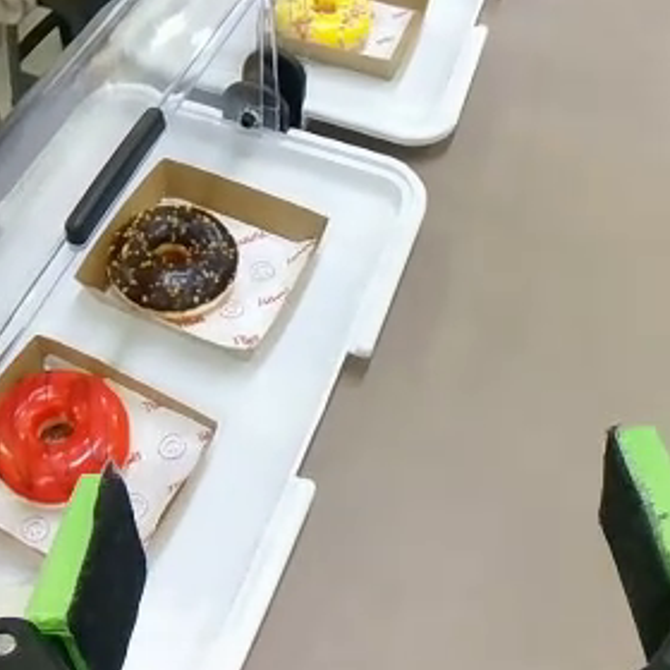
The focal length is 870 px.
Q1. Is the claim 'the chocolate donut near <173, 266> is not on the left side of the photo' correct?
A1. no

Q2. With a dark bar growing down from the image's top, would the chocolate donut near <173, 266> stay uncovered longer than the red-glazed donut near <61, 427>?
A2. no

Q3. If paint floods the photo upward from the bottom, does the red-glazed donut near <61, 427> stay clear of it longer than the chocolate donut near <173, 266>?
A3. no

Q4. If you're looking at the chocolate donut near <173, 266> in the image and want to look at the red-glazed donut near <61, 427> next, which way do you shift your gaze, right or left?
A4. left

